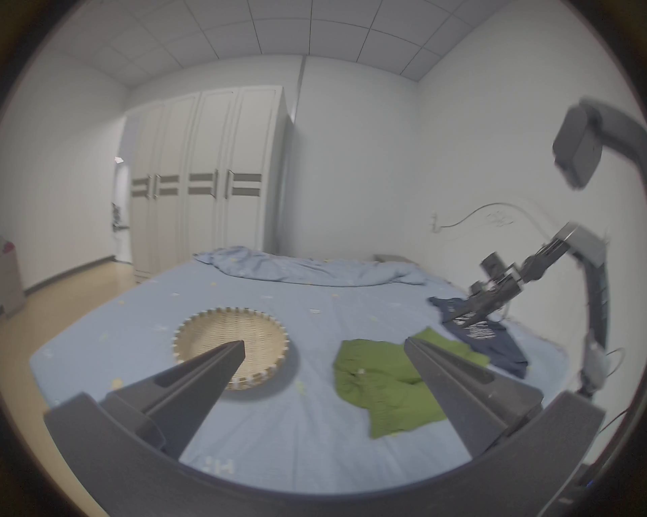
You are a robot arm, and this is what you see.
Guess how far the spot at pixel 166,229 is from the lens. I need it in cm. The depth is 127.1 cm.
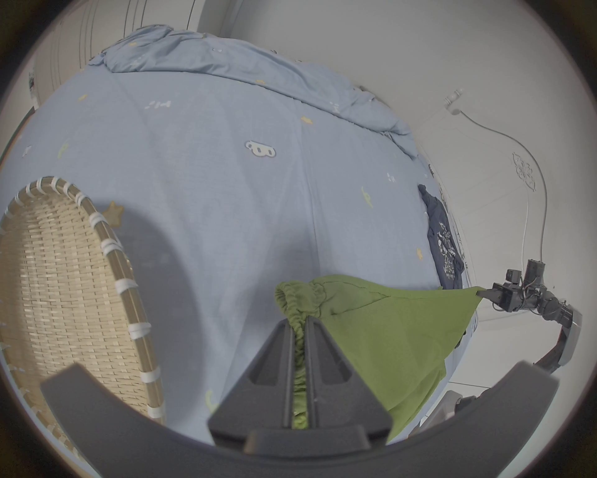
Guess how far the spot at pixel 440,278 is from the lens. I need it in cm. The depth is 39.4 cm.
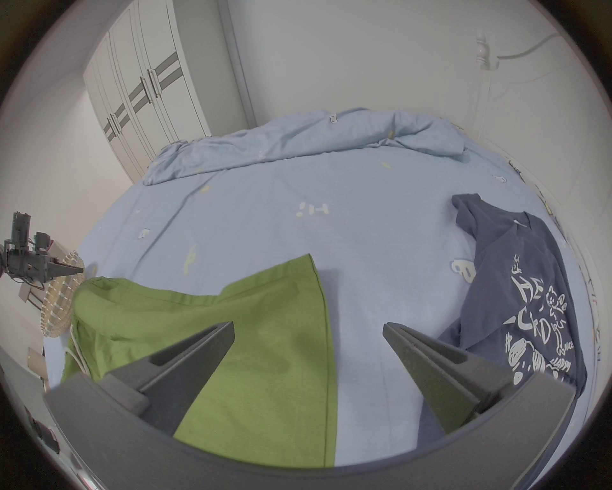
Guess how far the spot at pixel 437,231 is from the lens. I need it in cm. The depth is 18.7 cm.
